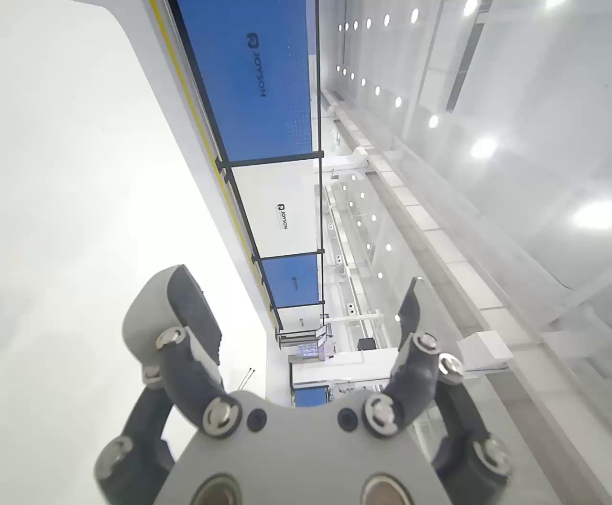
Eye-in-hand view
Need the closer of the surface at 194,274 and the surface at 250,251 to the camera.
surface at 194,274

From this vantage point, how far off is the surface at 328,50 (m)? Leave out the unit.
6.64

What is the distance between the surface at 250,251 and the surface at 280,228, measured point to point (m)? Leave out the unit.
0.53

Can you tell me whether the surface at 513,57 or the surface at 87,327 is closer to the camera?
surface at 87,327

1.6 m: is the surface at 461,206 farther than that from the camera?
Yes

depth of the surface at 280,228
I need it in m. Leave out the unit.
2.45

How far is the surface at 461,206 located from the surface at 194,274 (m)? Leave out the unit.
4.30

